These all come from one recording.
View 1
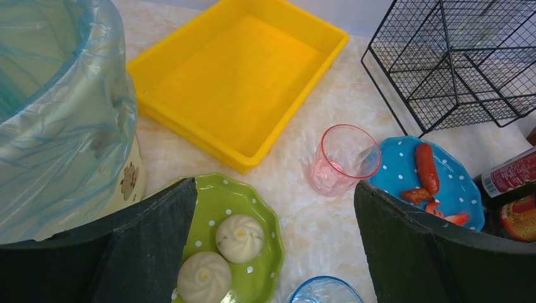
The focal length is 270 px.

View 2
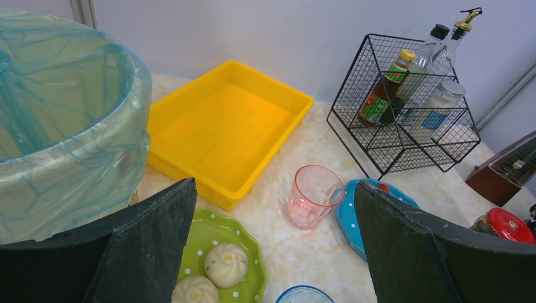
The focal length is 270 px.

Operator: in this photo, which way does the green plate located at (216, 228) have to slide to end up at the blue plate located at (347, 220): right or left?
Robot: Right
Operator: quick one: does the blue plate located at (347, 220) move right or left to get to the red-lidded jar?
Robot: Right
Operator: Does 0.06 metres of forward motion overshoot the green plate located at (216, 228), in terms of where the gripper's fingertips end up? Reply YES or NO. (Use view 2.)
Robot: NO
